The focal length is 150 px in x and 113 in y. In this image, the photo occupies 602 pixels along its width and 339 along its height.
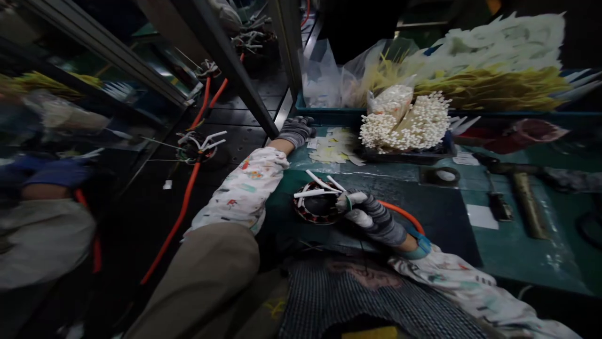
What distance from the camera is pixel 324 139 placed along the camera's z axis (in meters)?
0.47

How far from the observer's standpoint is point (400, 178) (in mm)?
387

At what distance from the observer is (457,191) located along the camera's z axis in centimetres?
36.0

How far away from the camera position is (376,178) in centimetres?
39.4

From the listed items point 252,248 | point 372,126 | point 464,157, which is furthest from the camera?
point 464,157

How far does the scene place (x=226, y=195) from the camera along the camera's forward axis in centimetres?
25.7

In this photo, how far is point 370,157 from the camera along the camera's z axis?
1.350ft

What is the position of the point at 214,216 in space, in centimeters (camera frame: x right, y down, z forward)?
(-13.1, 9.6, 23.0)

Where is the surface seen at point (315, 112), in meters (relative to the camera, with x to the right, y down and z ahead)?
(0.049, -0.216, 0.417)

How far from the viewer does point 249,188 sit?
272 mm

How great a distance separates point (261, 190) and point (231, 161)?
0.27 m

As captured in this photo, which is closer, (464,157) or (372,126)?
(372,126)

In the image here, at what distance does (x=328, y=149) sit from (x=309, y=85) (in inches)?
10.58

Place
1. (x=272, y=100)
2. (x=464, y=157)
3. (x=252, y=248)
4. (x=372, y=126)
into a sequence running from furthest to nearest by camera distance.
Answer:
(x=272, y=100) > (x=464, y=157) > (x=372, y=126) > (x=252, y=248)

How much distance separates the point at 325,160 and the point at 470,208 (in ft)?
1.21

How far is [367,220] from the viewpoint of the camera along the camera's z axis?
217 millimetres

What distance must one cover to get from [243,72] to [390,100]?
11.17 inches

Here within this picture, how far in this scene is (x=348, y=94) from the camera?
407 millimetres

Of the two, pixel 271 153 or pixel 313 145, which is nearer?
pixel 271 153

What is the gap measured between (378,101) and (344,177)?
0.24 metres

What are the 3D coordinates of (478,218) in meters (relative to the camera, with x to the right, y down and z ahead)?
(0.406, 0.145, 0.334)

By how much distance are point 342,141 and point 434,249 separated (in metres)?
0.36

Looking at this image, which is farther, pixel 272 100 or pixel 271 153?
pixel 272 100
